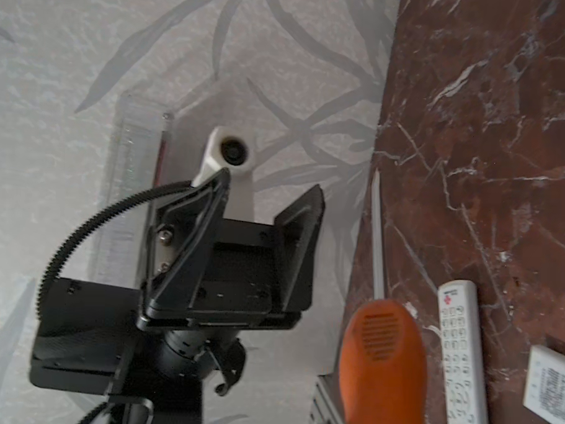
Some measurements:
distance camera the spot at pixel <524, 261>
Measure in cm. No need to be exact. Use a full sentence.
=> Along the camera's viewing axis, the spot at pixel <524, 261> is 35 cm out.
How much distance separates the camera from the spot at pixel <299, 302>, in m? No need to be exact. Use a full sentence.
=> Along the camera's viewing axis, the spot at pixel <299, 302> is 0.28 m out.
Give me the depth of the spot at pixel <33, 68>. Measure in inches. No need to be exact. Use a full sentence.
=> The spot at pixel <33, 68> is at a depth of 27 in.
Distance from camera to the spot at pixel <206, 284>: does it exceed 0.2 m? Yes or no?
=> yes
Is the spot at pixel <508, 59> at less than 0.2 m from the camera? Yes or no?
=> no
